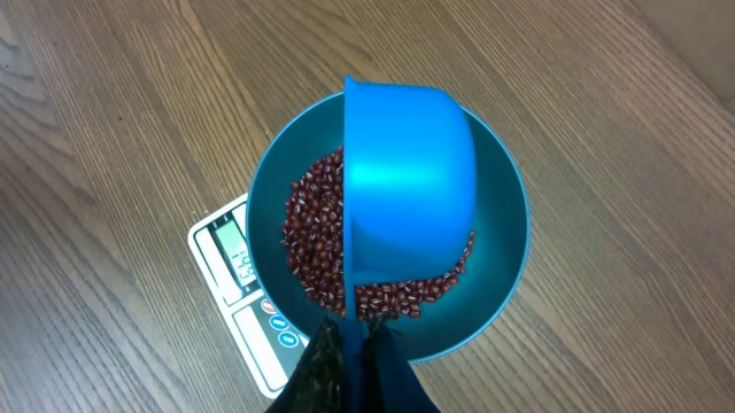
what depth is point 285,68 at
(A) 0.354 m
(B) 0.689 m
(A) 0.354 m
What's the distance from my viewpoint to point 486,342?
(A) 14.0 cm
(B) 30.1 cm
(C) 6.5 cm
(B) 30.1 cm
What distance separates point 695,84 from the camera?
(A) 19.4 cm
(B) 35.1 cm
(B) 35.1 cm
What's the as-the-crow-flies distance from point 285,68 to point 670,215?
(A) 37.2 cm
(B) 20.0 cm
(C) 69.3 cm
(A) 37.2 cm
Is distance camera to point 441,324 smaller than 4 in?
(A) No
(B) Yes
(A) No
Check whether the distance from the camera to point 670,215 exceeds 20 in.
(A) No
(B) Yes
(A) No
